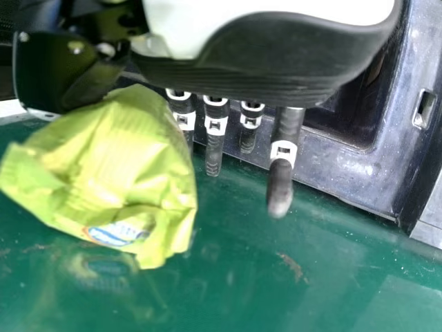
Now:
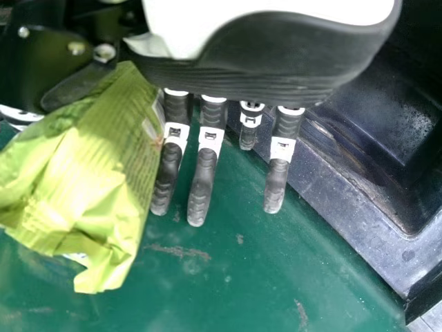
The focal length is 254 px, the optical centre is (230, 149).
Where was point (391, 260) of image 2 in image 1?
[359, 182]
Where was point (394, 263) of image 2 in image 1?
[364, 184]
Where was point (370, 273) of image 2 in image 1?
[344, 208]
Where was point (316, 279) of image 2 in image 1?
[291, 227]
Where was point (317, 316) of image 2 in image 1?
[310, 261]
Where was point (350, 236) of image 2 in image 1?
[307, 177]
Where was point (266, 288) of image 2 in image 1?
[237, 250]
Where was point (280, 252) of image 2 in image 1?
[238, 213]
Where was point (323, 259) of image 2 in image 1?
[289, 208]
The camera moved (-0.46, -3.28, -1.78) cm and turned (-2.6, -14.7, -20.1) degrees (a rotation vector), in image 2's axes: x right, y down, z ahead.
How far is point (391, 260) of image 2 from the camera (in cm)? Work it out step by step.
In image 1: (359, 182)
Lens distortion: too large to triangulate
Estimated depth ≈ 16.8 cm
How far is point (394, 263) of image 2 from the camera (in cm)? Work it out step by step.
In image 1: (364, 184)
Lens distortion: too large to triangulate
Estimated depth ≈ 16.6 cm
